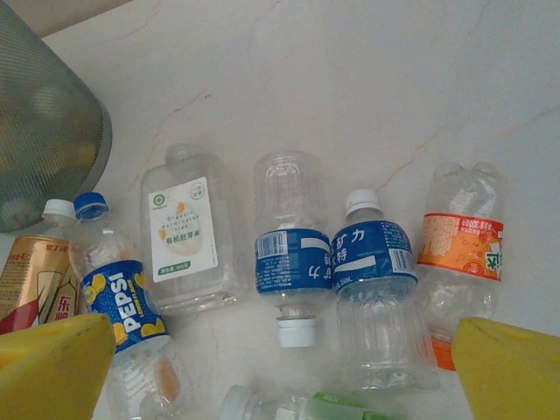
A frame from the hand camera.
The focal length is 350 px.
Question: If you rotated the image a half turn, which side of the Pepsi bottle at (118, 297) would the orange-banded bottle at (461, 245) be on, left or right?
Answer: Left.

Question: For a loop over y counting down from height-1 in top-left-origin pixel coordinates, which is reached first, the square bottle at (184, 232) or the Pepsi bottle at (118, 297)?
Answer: The Pepsi bottle.

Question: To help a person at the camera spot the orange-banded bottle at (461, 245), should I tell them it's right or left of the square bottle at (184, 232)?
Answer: Right.

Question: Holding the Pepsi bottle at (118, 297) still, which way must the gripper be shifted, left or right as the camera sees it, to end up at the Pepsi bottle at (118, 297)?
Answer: Left.

